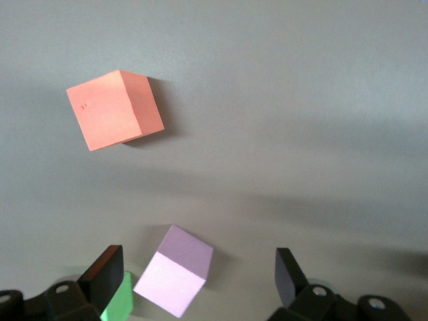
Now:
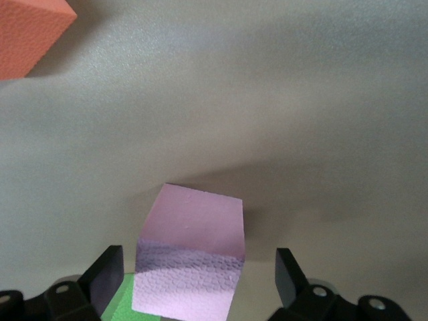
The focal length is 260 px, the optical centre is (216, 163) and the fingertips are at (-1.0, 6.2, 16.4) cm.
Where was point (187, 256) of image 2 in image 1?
[177, 270]
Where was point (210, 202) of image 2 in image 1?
[196, 244]
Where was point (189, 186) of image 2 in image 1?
[186, 230]
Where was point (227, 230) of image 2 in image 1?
[201, 263]
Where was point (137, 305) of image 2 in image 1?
[140, 288]
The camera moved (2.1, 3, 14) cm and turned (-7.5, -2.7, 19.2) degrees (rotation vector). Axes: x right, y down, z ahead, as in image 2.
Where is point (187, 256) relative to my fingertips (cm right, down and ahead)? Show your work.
Same point in image 1: (177, 270)
Lens distortion: small
With the camera's turn undone = (177, 270) rotated by (7.5, 2.7, -19.2) degrees = (221, 237)
Shift in x = 221 - 187 = 34 px
Pixels from centre = 221 - 216 = 5 px
Depth = (focal length · move right - pixels from centre · move ahead) / shift = (260 · 2.1 - 5 · 14) / 34 = (546 - 70) / 34 = 476 / 34 = 14.0 cm
Right of the camera = (x - centre x) · depth / focal length = (187 - 216) · 14.0 / 260 = -1.6 cm
Down from the camera = (y - centre y) · depth / focal length = (256 - 163) · 14.0 / 260 = 5.0 cm
From the fingertips = (right, down, depth) - fingertips = (-1.6, 5.0, 14.0) - (-1.0, 6.2, 16.4) = (-0.6, -1.2, -2.4) cm
Is that point where the fingertips would close? maybe
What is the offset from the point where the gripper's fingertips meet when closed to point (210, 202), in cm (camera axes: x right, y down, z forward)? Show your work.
Same point in image 1: (196, 244)
Lens distortion: small
With the camera's turn undone = (196, 244) rotated by (7.5, 2.7, -19.2) degrees = (230, 208)
Shift in x = 230 - 210 = 20 px
Pixels from centre = 230 - 216 = 14 px
Depth = (focal length · move right - pixels from centre · move ahead) / shift = (260 · 2.1 - 14 · 14) / 20 = (546 - 196) / 20 = 350 / 20 = 17.5 cm
Right of the camera = (x - centre x) · depth / focal length = (210 - 216) · 17.5 / 260 = -0.4 cm
Down from the camera = (y - centre y) · depth / focal length = (202 - 163) · 17.5 / 260 = 2.6 cm
From the fingertips = (right, down, depth) - fingertips = (-0.4, 2.6, 17.5) - (-1.0, 6.2, 16.4) = (0.6, -3.6, 1.1) cm
Is that point where the fingertips would close? no
